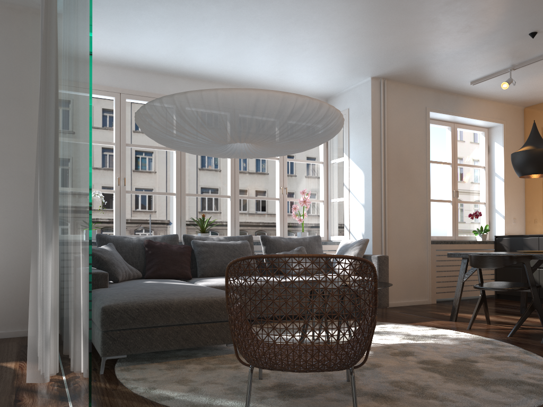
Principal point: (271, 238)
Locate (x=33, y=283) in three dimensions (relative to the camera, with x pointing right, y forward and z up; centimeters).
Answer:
(-123, 242, -23)

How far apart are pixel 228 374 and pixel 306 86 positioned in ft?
14.2

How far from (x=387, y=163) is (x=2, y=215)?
4178mm

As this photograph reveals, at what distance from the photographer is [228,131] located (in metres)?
2.91

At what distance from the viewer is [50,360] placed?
100 inches

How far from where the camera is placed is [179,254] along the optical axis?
469 centimetres

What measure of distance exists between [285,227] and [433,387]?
12.7 ft

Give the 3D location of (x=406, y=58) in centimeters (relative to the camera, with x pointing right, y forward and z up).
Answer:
(147, 510, 196)

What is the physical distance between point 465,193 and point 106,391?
2033 inches

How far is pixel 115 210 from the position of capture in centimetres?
521

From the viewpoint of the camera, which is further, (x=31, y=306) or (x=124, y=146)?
(x=124, y=146)

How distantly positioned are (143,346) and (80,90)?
5.35 ft

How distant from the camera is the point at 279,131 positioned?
116 inches

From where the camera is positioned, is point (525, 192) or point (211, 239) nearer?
point (211, 239)

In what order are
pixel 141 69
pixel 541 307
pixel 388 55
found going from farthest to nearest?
1. pixel 141 69
2. pixel 388 55
3. pixel 541 307

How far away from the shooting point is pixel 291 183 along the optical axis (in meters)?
55.4

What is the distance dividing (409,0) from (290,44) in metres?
1.27

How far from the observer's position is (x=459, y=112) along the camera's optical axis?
6.32 metres

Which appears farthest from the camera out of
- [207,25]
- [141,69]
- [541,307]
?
[141,69]

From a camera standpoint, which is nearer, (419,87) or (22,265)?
(22,265)

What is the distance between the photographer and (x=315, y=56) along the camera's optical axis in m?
5.05

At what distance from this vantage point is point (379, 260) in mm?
4959

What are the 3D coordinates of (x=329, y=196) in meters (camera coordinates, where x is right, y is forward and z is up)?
(0.80, 6.44, 0.58)
